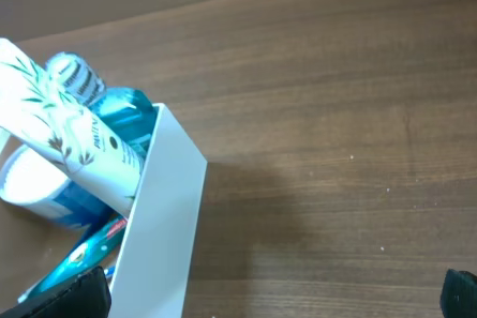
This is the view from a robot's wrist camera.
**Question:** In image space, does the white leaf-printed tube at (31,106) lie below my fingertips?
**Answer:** No.

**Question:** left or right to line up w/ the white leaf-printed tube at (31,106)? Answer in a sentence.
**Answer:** The white leaf-printed tube at (31,106) is positioned to the gripper's left.

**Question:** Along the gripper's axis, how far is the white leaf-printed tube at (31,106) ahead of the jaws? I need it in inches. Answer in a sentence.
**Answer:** The along-axis distance from the fingertips to the white leaf-printed tube at (31,106) works out to 4.8in.

